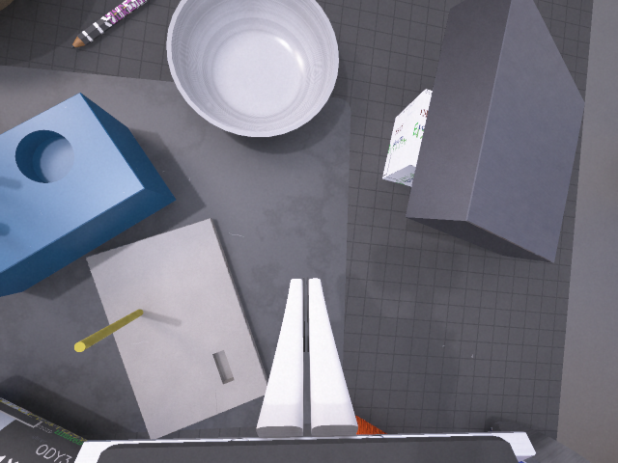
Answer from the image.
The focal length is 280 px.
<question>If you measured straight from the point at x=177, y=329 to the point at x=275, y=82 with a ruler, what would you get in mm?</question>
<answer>204</answer>
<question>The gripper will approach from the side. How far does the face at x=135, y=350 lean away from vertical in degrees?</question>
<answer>90</answer>
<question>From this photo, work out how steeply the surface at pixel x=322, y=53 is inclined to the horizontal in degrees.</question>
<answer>55</answer>
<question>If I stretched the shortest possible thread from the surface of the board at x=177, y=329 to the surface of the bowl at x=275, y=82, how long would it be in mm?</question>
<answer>65</answer>
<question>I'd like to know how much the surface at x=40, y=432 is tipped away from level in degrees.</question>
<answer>84</answer>
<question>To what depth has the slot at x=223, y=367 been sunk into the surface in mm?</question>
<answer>6</answer>
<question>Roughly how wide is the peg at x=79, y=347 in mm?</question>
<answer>5</answer>
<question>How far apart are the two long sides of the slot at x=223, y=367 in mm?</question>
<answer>9</answer>
